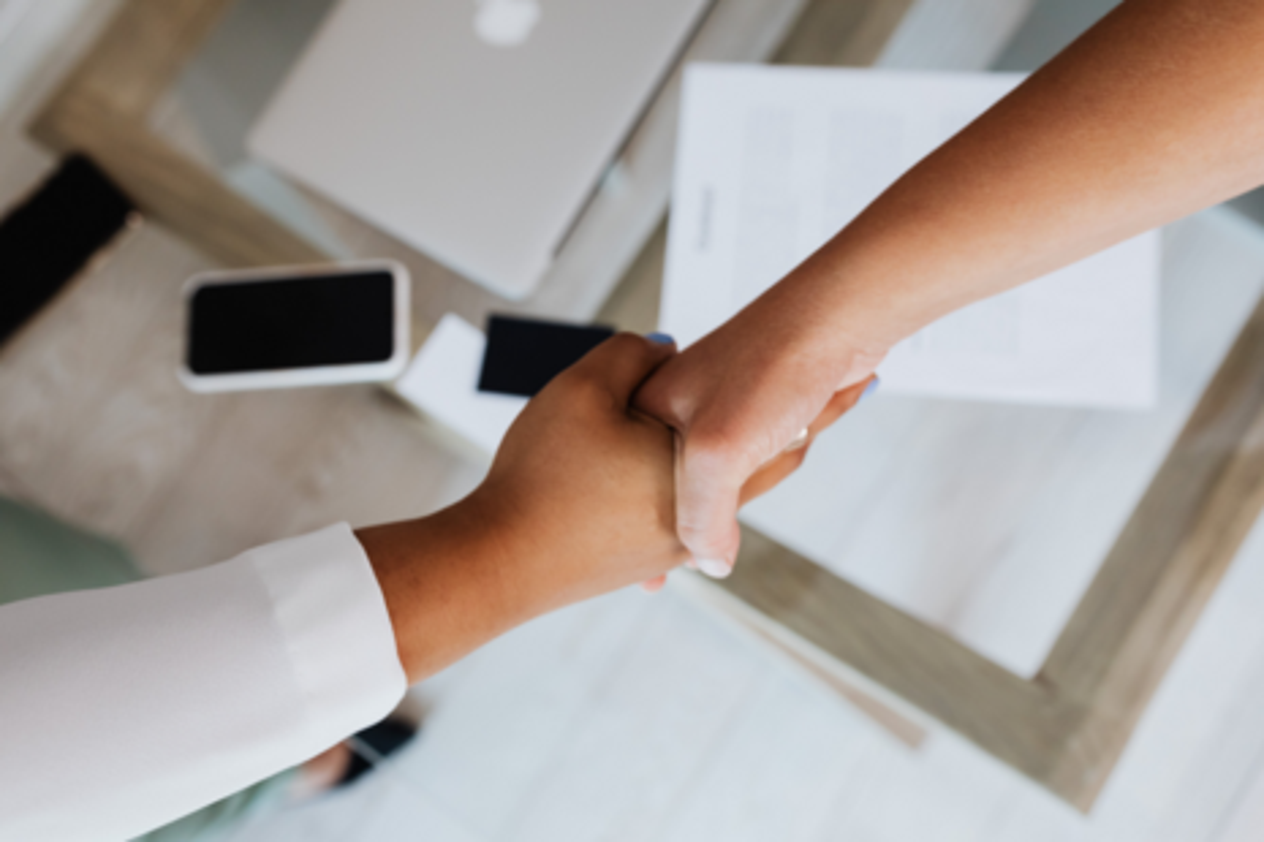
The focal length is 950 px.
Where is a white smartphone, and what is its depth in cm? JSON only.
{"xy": [294, 327], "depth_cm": 59.1}
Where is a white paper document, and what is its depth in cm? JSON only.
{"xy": [830, 175], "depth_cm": 57.4}
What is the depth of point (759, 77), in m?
0.582
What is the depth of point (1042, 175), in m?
0.376
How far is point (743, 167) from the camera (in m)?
0.580
